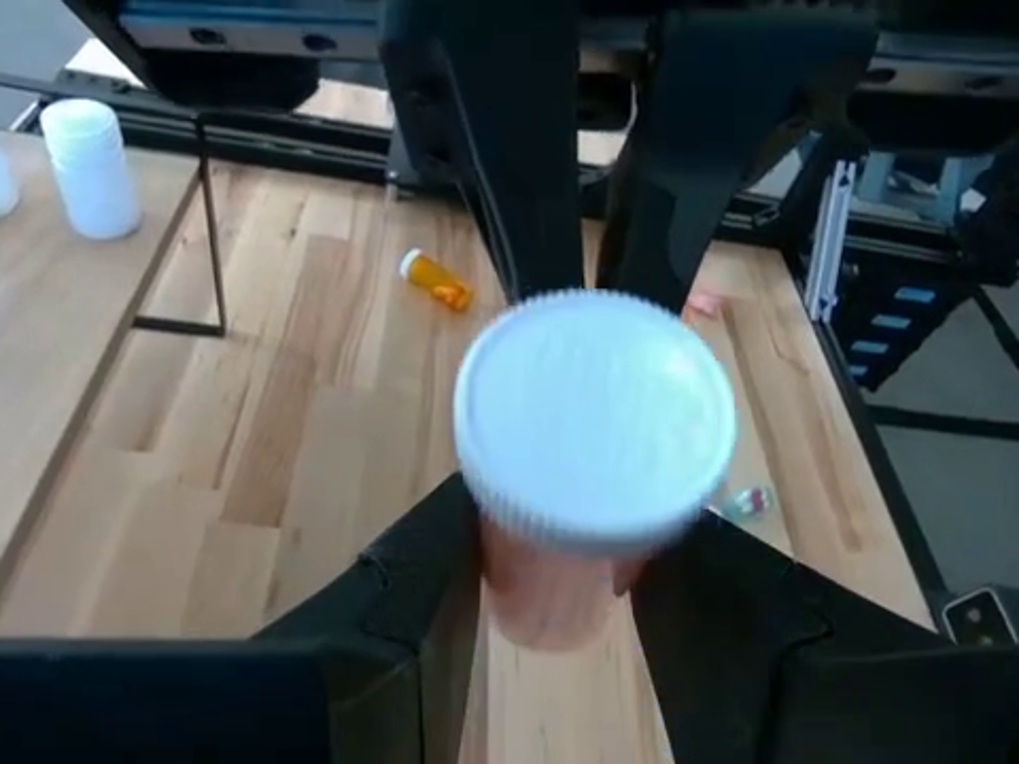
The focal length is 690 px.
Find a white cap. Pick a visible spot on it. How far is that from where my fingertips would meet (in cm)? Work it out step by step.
Where the fingertips would meet: pixel (564, 507), depth ≈ 11.0 cm
White cap: pixel (593, 393), depth ≈ 7.2 cm
Ahead = object depth - fingertip depth = 7.2 - 11.0 = -3.8 cm
Right of the fingertips ≈ -0.1 cm
Down from the fingertips ≈ -1.8 cm
Distance = sqrt(ahead^2 + right^2 + down^2) = sqrt((-3.8)^2 + (-0.1)^2 + (-1.8)^2) = 4.2 cm
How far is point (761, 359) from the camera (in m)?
0.617
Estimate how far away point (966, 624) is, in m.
0.455
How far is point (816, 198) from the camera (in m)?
0.683
